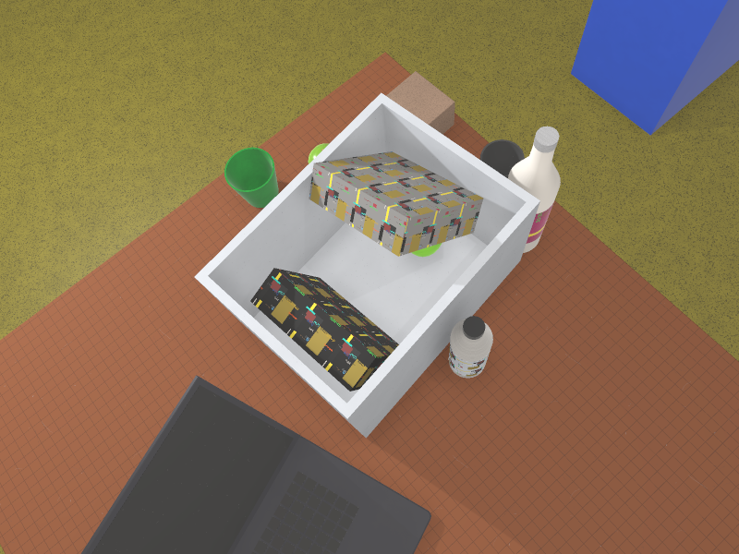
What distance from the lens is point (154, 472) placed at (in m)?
0.81

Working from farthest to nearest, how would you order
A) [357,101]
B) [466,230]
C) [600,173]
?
1. [600,173]
2. [357,101]
3. [466,230]

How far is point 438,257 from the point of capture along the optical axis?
3.503ft

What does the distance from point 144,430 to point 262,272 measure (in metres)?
0.33

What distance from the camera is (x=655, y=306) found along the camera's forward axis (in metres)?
1.00

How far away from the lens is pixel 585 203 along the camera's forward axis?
6.889 feet

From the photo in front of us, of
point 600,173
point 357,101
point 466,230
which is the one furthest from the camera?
point 600,173

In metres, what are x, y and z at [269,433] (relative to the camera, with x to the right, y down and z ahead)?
(-0.154, 0.240, 0.929)

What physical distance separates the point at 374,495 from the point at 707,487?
1.617 feet

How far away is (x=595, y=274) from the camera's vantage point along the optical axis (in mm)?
1030

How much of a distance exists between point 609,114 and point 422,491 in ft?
5.80

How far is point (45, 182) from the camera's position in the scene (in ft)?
7.76

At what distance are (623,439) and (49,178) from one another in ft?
7.45

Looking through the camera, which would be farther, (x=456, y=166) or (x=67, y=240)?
(x=67, y=240)

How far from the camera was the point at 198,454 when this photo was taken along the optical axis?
33.51 inches

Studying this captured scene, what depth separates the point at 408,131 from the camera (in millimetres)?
944

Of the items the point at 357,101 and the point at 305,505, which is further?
the point at 357,101

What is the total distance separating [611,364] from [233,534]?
0.65 m

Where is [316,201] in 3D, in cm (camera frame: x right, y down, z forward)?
(-8.0, -11.3, 91.2)

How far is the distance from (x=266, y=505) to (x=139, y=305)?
1.404 ft

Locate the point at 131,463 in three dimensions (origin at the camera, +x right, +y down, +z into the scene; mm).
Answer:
(-391, 306, 996)

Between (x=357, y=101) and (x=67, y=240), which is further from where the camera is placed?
(x=67, y=240)

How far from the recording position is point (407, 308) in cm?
103.9
